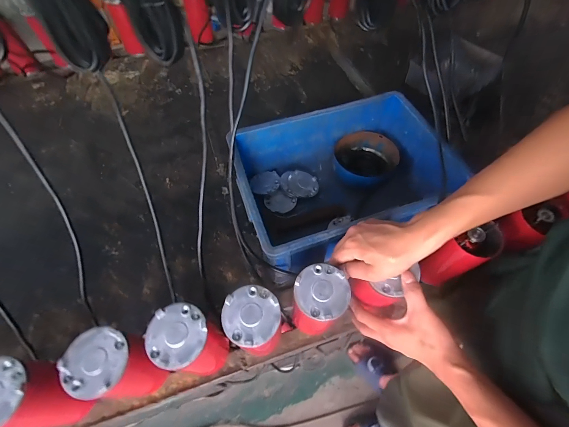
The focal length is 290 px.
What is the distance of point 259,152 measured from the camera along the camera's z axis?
650mm

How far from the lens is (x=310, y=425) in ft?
3.677

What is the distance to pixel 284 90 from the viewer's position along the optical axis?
3.019 ft

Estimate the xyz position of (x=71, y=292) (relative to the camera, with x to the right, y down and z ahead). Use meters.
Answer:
(-0.419, 0.155, 0.568)

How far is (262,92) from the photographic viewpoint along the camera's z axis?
0.914 metres

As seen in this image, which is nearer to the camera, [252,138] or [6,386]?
[6,386]

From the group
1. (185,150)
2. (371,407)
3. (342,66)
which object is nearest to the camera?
(185,150)

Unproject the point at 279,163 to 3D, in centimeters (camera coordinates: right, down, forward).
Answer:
(-1.1, -12.1, 69.9)

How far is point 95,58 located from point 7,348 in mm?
527

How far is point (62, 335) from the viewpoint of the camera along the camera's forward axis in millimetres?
528

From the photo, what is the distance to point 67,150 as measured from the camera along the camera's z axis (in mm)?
774

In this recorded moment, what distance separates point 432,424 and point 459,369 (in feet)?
0.719

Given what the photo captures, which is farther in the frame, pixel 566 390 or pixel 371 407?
pixel 371 407

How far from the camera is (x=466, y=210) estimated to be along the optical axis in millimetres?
341

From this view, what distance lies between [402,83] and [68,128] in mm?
1026

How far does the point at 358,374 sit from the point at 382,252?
1.048 metres

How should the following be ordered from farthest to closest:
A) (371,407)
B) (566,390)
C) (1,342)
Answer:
(371,407)
(1,342)
(566,390)

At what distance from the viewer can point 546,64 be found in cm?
85.7

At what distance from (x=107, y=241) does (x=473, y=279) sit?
72.3 cm

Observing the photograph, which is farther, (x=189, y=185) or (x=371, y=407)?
(x=371, y=407)

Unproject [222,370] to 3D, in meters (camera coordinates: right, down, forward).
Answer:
(-0.105, 0.266, 0.490)

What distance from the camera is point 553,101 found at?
84.6 centimetres

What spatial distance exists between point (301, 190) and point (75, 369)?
48.4cm
